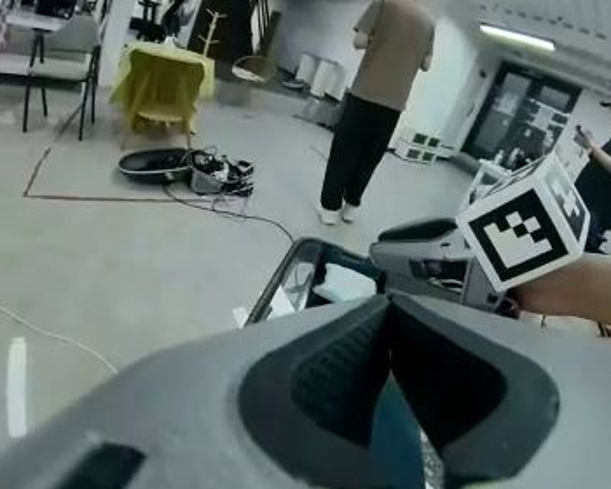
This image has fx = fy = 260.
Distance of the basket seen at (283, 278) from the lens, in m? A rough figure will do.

about 0.48 metres

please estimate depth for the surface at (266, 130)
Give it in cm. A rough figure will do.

about 298 centimetres

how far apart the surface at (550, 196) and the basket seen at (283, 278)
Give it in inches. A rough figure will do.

about 16 inches

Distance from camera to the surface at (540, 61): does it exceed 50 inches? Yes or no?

yes

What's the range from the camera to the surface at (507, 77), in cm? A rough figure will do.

about 328 centimetres

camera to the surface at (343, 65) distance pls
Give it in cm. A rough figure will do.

about 421 centimetres

